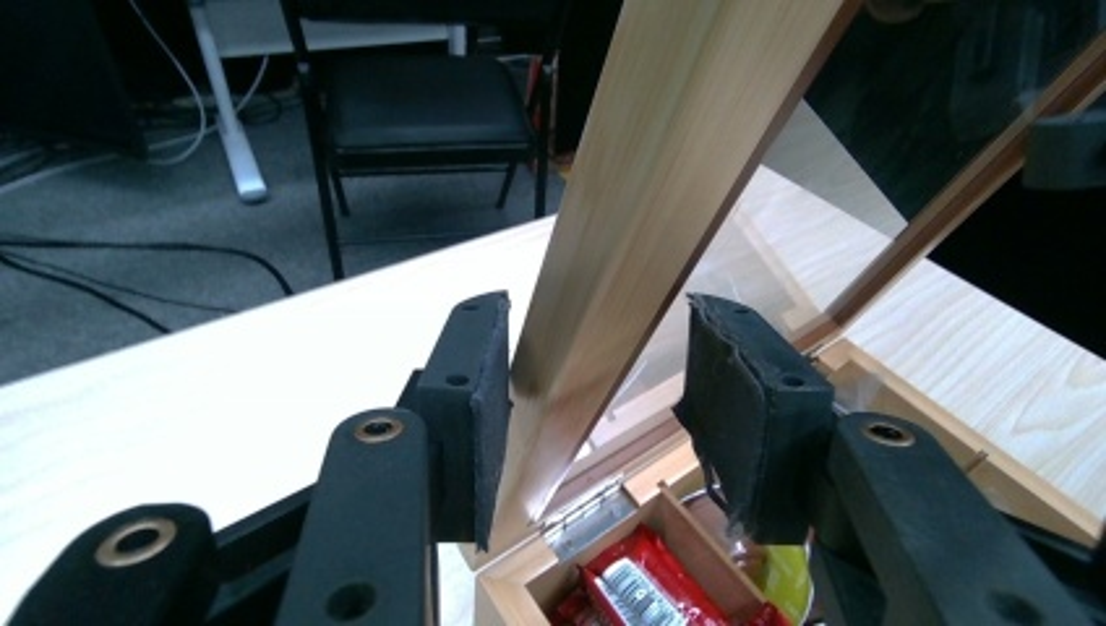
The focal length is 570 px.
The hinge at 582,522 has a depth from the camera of 0.211 meters.
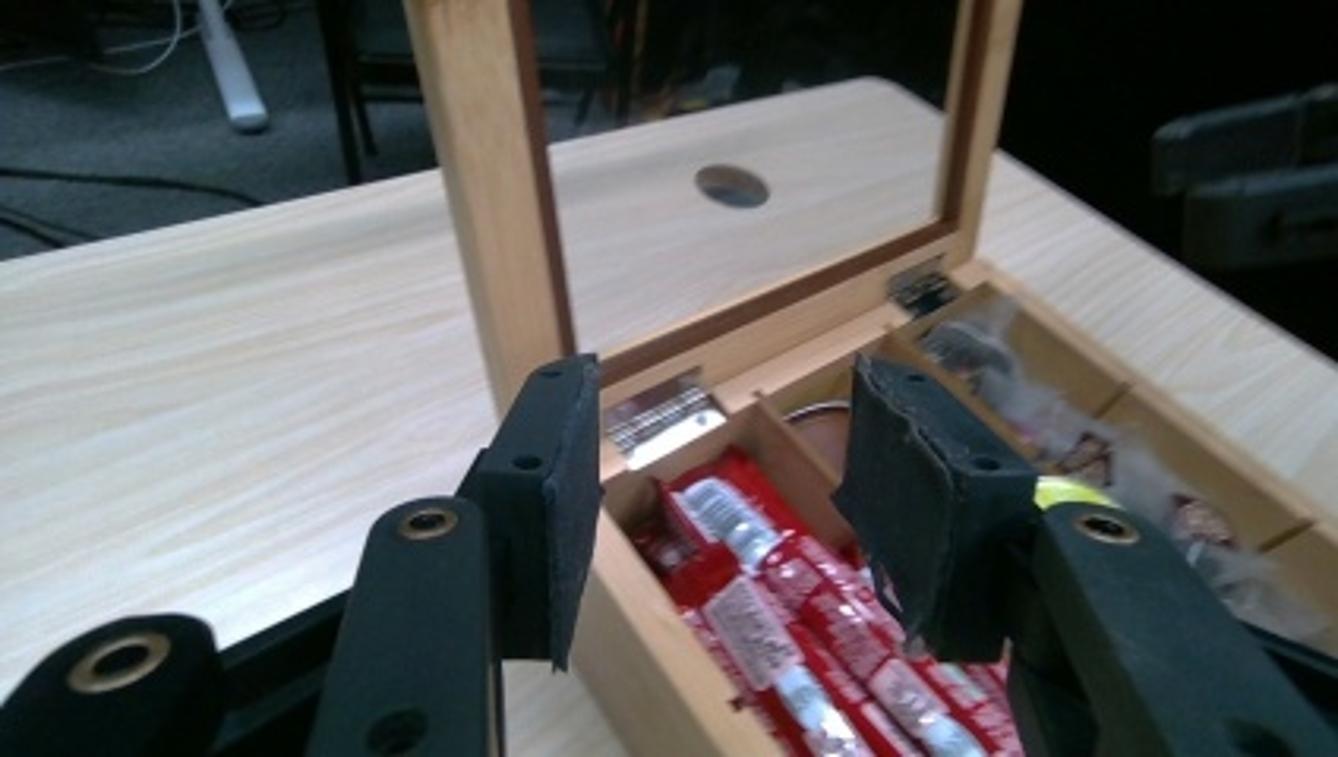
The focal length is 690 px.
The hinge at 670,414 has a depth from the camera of 0.216 meters.
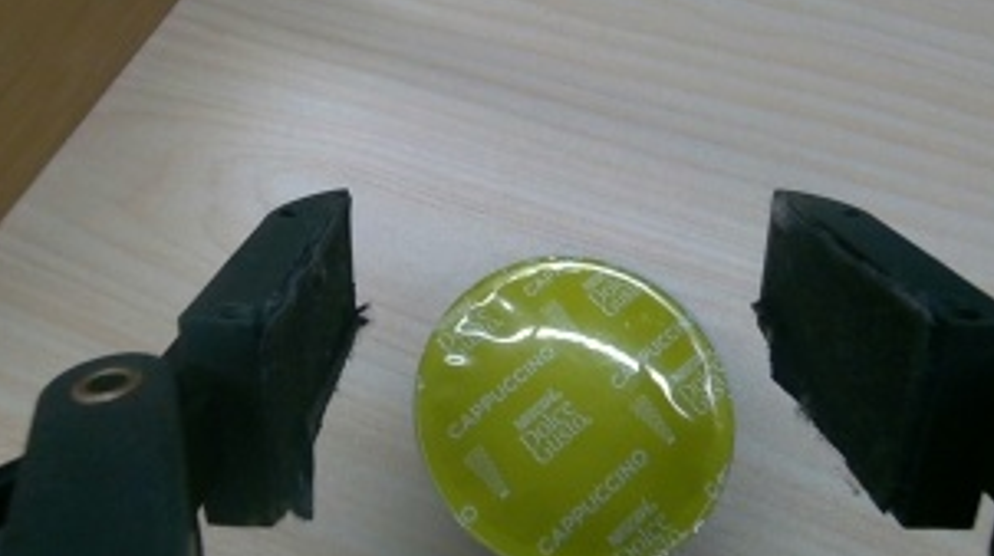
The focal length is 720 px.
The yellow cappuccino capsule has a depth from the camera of 0.117 meters.
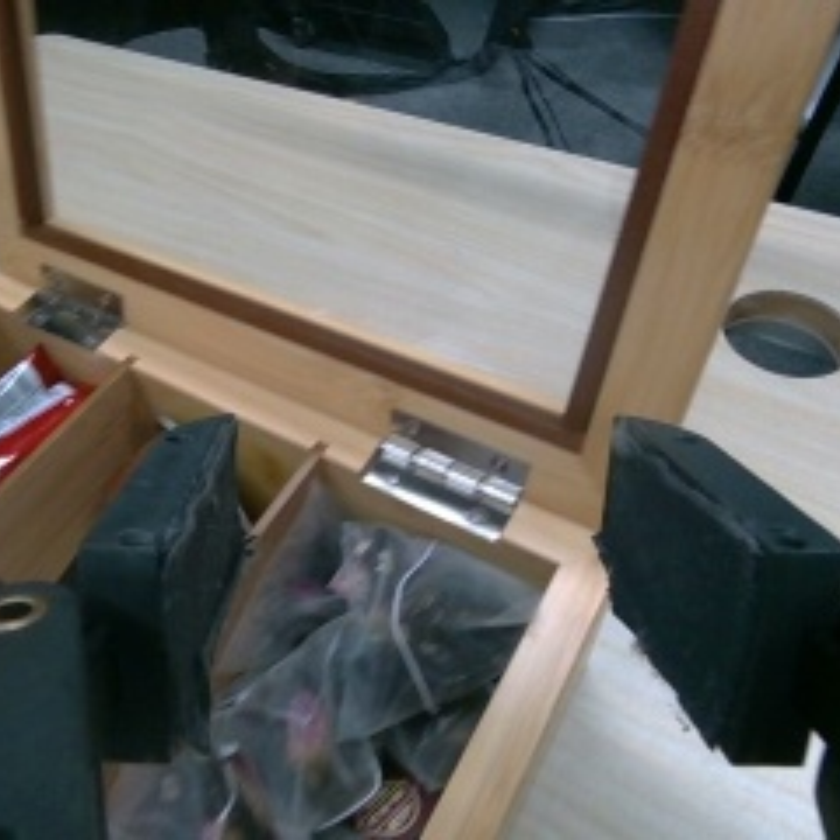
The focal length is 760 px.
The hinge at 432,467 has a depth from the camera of 0.195 meters.
